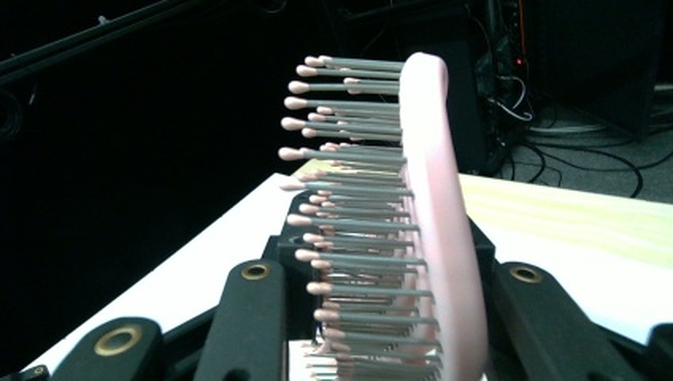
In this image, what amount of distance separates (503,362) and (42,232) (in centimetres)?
106.3

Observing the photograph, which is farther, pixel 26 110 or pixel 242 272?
pixel 26 110

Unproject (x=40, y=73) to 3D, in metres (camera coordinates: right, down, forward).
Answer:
(-0.654, -0.258, 0.758)

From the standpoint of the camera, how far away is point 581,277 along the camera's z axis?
0.27m

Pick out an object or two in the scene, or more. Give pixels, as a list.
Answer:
- brush (413,238)

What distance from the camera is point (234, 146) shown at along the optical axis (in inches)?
43.20

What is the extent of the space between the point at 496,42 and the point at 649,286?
1.33m

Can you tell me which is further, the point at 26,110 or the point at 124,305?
the point at 26,110

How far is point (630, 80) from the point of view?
113.7 centimetres

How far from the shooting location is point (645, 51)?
106.2 cm

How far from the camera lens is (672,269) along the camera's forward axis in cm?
24.7

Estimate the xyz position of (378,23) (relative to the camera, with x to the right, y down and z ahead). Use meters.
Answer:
(0.143, -0.563, 1.158)

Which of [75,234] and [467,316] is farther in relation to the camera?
[75,234]

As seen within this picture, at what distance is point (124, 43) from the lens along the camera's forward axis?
84.9cm

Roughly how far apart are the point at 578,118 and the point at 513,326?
1847 mm

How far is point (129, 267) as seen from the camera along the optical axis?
3.145ft

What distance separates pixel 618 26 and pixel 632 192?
21.51 inches

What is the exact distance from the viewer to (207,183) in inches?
41.81
